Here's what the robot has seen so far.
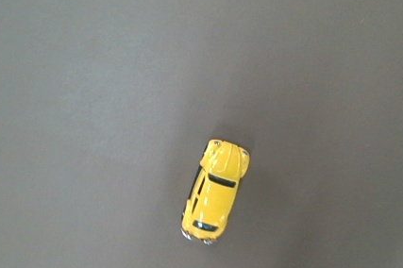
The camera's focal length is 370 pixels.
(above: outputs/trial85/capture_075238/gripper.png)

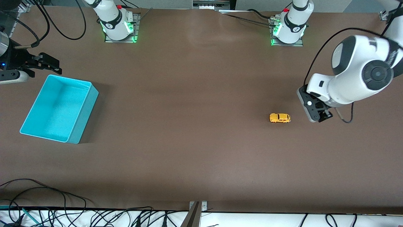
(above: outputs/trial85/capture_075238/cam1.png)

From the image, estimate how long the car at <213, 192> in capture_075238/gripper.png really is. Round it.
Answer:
11 cm.
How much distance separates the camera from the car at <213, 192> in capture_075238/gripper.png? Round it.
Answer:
37 cm.
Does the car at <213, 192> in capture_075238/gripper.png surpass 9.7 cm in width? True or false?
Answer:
False.
